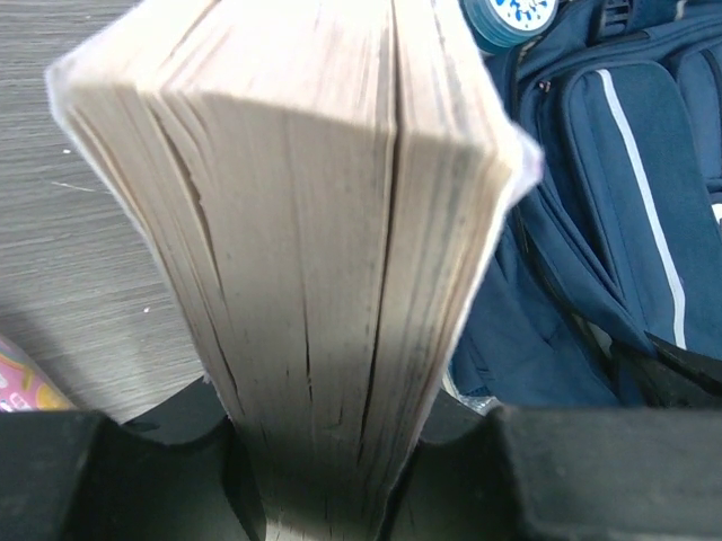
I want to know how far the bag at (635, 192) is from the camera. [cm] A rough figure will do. ~34 centimeters
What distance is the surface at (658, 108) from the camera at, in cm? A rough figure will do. ~38 centimeters
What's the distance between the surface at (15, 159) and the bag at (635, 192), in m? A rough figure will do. ~0.39 meters
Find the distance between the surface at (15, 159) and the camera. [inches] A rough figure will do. ~10 inches
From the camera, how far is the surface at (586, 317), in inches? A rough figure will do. ~12 inches
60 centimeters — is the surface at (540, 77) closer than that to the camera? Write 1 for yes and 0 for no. 1
